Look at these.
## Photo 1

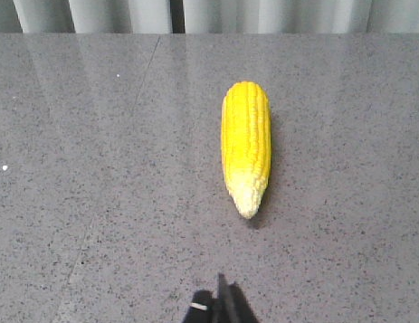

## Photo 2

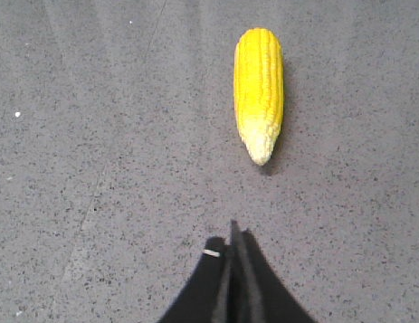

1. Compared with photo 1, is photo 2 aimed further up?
No
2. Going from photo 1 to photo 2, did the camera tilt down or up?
Down
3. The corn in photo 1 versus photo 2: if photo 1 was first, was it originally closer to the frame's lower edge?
Yes
